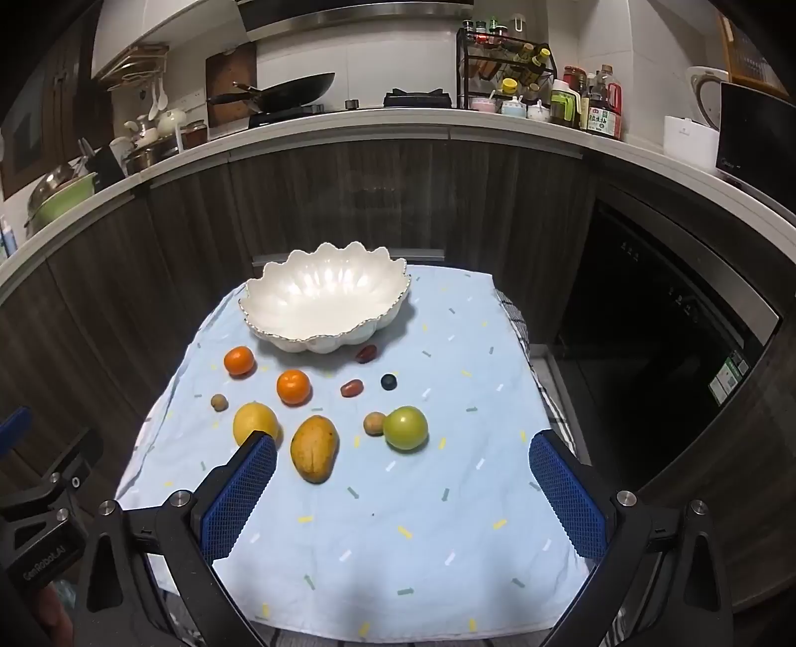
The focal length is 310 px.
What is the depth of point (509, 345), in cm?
43.9
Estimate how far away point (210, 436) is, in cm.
32.8
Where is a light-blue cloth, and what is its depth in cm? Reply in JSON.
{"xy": [446, 540], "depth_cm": 24.6}
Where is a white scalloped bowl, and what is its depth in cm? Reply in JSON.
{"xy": [324, 299], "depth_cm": 54.8}
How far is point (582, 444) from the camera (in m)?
0.733
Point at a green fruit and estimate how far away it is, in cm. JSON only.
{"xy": [404, 425], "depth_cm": 30.7}
